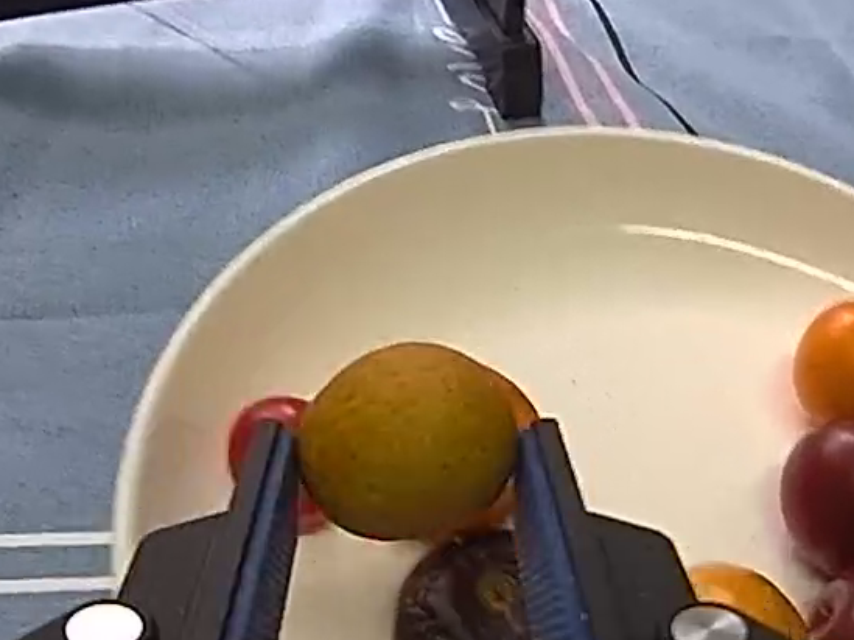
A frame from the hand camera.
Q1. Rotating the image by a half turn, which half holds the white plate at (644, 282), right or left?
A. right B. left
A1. B

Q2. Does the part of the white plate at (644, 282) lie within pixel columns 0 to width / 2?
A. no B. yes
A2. A

